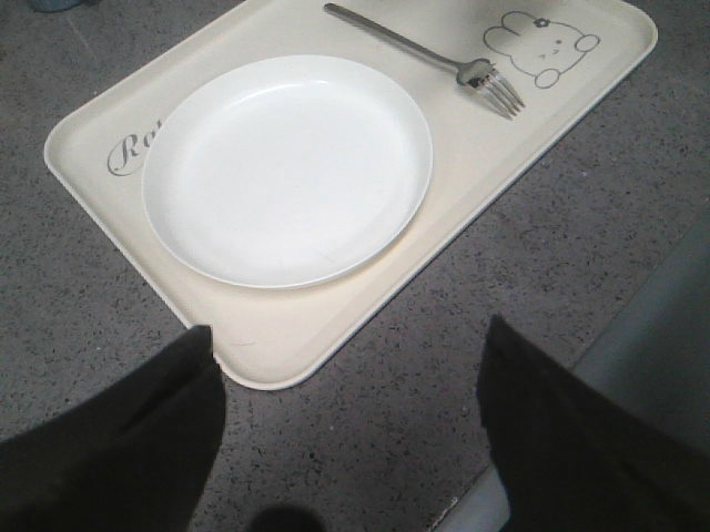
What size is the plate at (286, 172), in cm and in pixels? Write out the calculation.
True size: about 18.6 cm
Opposite edges: (143, 171), (430, 171)
Apparent size = 430 - 143 = 287 px
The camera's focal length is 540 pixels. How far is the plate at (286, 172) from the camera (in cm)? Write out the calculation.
Depth = focal length * true size / apparent size = 540 * 18.6 / 287 = 35.0 cm
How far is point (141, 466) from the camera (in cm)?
7.6
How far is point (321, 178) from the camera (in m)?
0.358
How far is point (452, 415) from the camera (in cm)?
27.5
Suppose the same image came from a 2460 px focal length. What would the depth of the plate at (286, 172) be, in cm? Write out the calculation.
Depth = focal length * true size / apparent size = 2460 * 18.6 / 287 = 159.4 cm
